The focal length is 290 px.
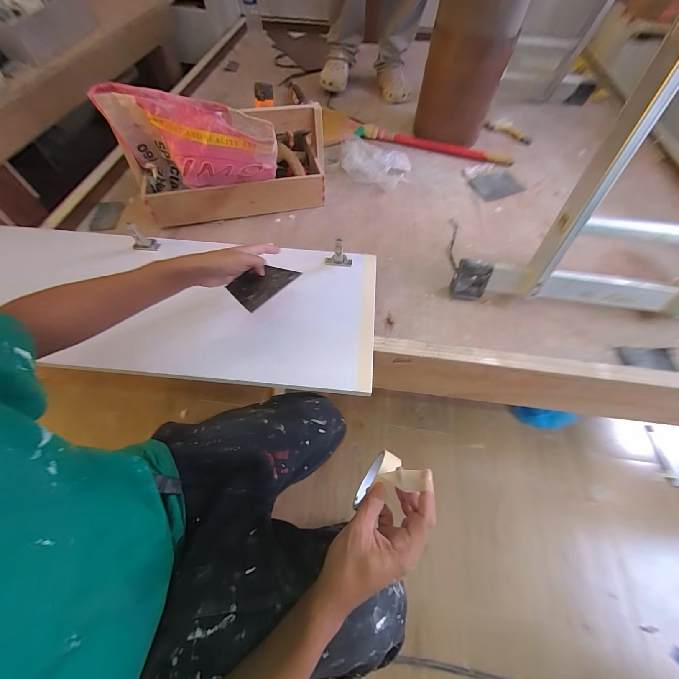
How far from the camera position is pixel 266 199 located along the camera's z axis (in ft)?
2.528

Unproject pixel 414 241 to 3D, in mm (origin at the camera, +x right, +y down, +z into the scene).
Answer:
(209, -272, 795)

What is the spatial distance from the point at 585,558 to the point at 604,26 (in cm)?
204.7

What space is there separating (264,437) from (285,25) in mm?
1702

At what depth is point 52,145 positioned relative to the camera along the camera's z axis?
3.652 feet

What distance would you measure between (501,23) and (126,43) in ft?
3.881

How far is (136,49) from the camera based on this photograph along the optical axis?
994 mm

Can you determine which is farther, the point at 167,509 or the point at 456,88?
the point at 456,88

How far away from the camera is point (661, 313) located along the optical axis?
2.071ft

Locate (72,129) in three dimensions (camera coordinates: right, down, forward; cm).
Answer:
(-106.1, -83.2, 114.1)

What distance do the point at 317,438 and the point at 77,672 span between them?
384 millimetres

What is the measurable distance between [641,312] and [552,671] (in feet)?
2.617

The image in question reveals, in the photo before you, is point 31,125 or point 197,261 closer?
point 197,261

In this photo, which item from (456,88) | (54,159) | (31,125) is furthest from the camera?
(54,159)

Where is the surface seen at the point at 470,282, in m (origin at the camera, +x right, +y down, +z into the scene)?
(0.301, -0.132, 0.661)

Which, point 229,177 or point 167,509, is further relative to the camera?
point 229,177

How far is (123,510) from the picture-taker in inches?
14.39

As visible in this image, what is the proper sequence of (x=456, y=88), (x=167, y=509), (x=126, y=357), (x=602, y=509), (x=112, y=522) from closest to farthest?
1. (x=112, y=522)
2. (x=167, y=509)
3. (x=126, y=357)
4. (x=602, y=509)
5. (x=456, y=88)

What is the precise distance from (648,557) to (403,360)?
2.717ft

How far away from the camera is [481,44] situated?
77.7 centimetres

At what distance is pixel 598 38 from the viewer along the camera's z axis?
1250mm

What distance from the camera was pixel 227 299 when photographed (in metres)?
0.576

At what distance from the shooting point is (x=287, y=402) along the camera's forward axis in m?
0.617
